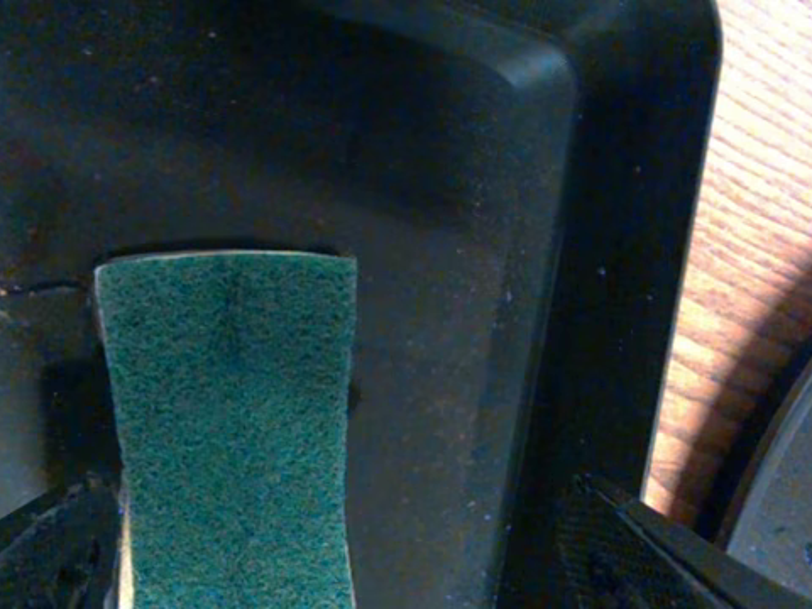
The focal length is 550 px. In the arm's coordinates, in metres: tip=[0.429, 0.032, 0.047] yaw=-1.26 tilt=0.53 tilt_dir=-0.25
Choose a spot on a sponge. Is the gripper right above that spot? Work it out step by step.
Sponge: at (227, 323)
Where the gripper would land: (294, 453)
Gap right in the image ≈ -0.016 m
Gap up in the image ≈ 0.029 m
Image right, in the arm's axes = (cos(yaw), sin(yaw)) = (cos(-1.26), sin(-1.26)) = (0.306, -0.952)
Image up, in the arm's axes = (-sin(yaw), cos(yaw)) = (0.952, 0.306)
Move = gap right · image right + gap up · image up = -0.016 · (0.306, -0.952) + 0.029 · (0.952, 0.306) = (0.023, 0.024) m
Goal = tip + move = (0.429, 0.032) + (0.023, 0.024) = (0.452, 0.056) m
Distance to move = √(0.023² + 0.024²) = 0.033 m
Lined up (within 0.02 m)? 0.033 ≥ 0.02, so no
